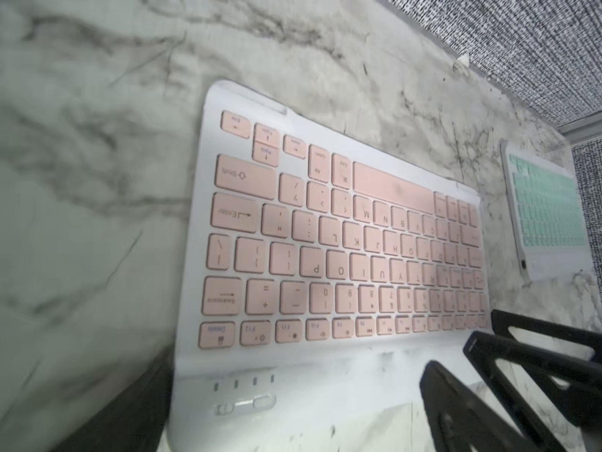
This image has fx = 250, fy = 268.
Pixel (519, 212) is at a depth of 11.3 in.
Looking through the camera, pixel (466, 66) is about 10.6 in away.
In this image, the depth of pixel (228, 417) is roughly 3.9 in.
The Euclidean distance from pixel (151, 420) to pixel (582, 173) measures 28.5 in.
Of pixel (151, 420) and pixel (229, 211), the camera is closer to pixel (151, 420).
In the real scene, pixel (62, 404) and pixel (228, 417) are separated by 2.2 in, point to point.
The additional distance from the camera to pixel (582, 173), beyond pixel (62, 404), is 16.3 in.
